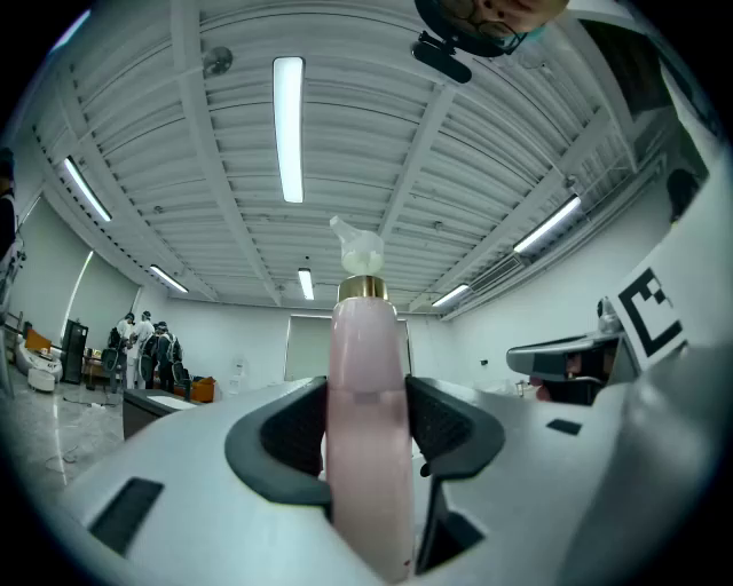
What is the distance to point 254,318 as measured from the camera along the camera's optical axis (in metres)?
4.35

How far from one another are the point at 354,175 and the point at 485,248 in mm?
2340

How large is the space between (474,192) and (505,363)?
13.060ft

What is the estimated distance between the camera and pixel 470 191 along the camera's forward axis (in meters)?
1.77

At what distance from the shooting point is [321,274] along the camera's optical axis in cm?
347.1

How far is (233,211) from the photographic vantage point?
1.72 m

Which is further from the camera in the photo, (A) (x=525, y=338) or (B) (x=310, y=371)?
(B) (x=310, y=371)

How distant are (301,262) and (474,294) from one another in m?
4.25

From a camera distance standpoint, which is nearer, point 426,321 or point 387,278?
point 387,278

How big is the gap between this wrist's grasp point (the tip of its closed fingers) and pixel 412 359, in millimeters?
5445

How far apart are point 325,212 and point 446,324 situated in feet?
17.49

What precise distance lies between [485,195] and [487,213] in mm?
364

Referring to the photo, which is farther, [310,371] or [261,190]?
[310,371]

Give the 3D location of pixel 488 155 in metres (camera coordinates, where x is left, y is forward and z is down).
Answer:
(-1.290, 1.320, -1.479)

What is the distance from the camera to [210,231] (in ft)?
6.83

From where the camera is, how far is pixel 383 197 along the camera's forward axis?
191.8 centimetres

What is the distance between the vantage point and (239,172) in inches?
55.12

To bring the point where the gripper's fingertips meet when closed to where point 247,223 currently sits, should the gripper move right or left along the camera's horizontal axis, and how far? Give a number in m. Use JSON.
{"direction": "left", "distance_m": 1.690}

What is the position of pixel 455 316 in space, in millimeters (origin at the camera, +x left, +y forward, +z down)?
(-2978, 5467, 770)

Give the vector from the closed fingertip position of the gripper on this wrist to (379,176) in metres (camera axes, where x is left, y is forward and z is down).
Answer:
(-0.128, 1.561, -1.327)

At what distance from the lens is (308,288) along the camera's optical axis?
323.7cm

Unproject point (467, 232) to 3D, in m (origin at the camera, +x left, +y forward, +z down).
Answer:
(-1.610, 2.463, -0.976)

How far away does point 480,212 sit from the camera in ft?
6.74

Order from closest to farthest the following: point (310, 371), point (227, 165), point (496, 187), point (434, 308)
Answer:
1. point (227, 165)
2. point (496, 187)
3. point (310, 371)
4. point (434, 308)

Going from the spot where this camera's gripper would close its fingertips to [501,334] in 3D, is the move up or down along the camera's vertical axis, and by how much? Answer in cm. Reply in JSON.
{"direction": "down", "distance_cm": 98.7}

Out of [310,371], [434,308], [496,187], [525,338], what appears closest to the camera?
[496,187]

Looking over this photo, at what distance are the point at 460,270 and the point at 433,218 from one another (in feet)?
4.67
